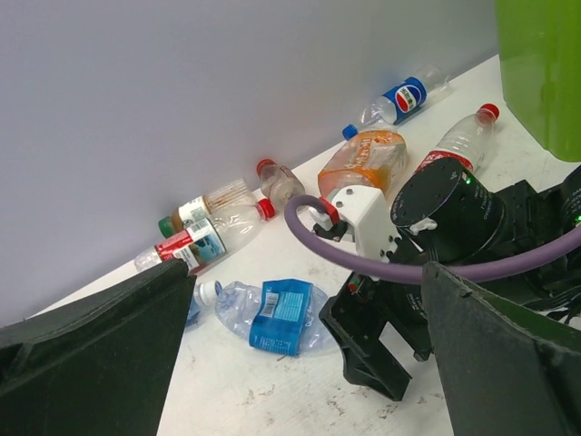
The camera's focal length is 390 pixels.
Prompt: If the white cap at (208, 288) should be pushed toward the orange bottle at (369, 161), do the fingers go on its left or right side in the camera image?
Response: left

Prompt: When handing tools across in bottom-to-top image order, which of the crushed blue-label bottle at (278, 322) or the orange bottle at (369, 161) passes over first?
Response: the crushed blue-label bottle

Prompt: If you cut out the orange bottle at (369, 161) and the white cap at (208, 288) and pasted them in a row reversing their left-to-right order, which would be leftmost, the white cap at (208, 288) or the orange bottle at (369, 161)?
Response: the orange bottle

Prompt: In OpenGL-style texture coordinates with v = 0 at the bottom of the image, which has the smaller v, the crushed blue-label bottle at (278, 322) or the orange bottle at (369, 161)?
Response: the crushed blue-label bottle

